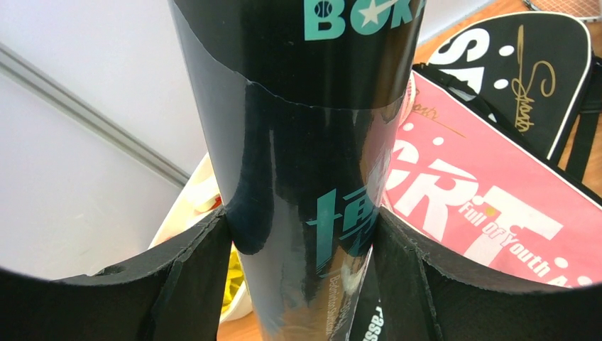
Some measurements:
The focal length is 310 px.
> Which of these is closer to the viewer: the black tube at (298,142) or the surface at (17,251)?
The black tube at (298,142).
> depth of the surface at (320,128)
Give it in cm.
8.0 cm.
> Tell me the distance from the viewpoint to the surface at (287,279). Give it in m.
0.125 m.
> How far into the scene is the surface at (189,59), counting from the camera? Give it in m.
0.079 m.
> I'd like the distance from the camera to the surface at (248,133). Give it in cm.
8.3 cm.
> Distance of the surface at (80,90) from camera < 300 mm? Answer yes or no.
No.
